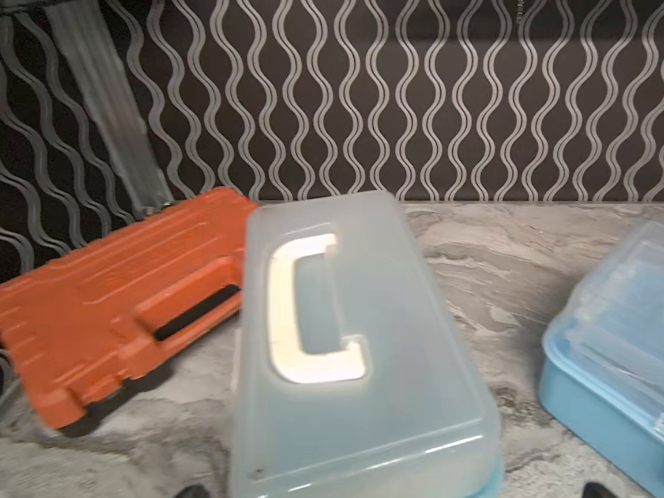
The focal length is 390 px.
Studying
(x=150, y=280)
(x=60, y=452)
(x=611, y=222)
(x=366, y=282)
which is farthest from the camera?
(x=611, y=222)

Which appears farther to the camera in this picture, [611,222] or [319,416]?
[611,222]

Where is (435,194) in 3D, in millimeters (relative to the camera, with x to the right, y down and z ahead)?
(176, -86, 630)

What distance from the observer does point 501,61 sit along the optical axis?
0.510 m

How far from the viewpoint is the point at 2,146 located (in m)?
0.491

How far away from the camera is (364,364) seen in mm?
239

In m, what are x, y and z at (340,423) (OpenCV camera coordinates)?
(0.006, 0.089, 0.216)

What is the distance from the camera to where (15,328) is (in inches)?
15.59

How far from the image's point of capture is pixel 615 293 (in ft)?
0.908

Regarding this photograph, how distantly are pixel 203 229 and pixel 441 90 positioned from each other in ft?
1.209

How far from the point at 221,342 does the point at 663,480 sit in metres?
0.387

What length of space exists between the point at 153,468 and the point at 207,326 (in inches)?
4.48

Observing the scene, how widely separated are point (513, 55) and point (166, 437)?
0.576m

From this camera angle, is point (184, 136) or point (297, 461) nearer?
point (297, 461)

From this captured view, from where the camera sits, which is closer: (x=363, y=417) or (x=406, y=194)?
(x=363, y=417)

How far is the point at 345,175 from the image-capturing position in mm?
644

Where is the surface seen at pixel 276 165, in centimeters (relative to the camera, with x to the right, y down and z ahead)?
(-8.4, -12.8, 65.9)

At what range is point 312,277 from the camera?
0.987ft

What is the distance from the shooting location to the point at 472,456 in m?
0.203

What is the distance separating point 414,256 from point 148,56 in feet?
1.676

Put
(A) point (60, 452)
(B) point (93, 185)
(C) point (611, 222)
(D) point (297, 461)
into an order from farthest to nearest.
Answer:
(B) point (93, 185) → (C) point (611, 222) → (A) point (60, 452) → (D) point (297, 461)

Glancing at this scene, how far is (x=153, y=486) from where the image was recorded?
1.065 ft

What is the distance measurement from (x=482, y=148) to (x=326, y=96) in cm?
24.9
